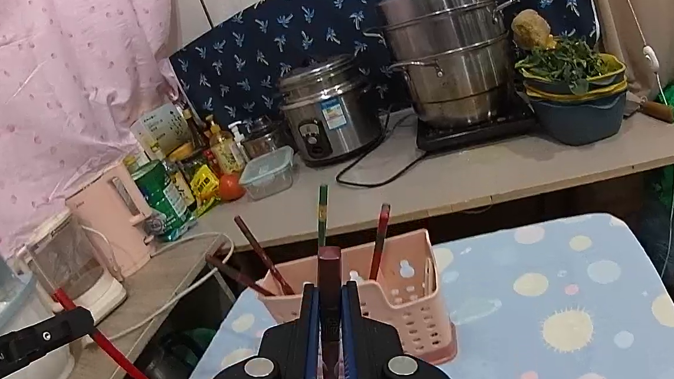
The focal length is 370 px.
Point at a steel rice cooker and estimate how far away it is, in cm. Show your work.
Pixel: (330, 114)
Edges: (288, 125), (369, 93)
Size in pixels = √((369 - 288)² + (125 - 93)²) = 87 px
Physical size ≈ 22.9 cm
Depth = focal length · physical size / size in pixels = 370 · 22.9 / 87 = 97.4 cm
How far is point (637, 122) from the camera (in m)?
0.577
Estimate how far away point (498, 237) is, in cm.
52.8
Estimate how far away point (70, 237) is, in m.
0.727
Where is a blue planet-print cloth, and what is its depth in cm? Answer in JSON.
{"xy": [563, 308], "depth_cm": 36.0}
